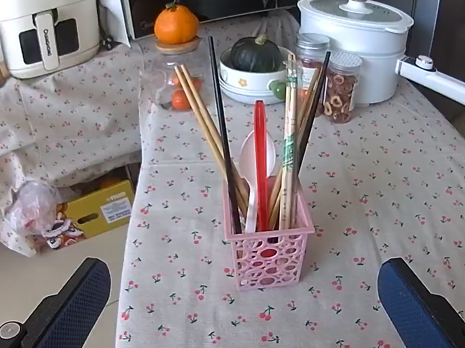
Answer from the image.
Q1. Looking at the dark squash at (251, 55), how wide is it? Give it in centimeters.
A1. around 10.1 centimeters

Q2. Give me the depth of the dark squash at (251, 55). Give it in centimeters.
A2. around 58.5 centimeters

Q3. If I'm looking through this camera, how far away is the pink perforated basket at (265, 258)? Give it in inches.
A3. around 11.8 inches

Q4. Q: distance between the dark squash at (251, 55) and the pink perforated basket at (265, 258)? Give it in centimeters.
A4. around 41.5 centimeters

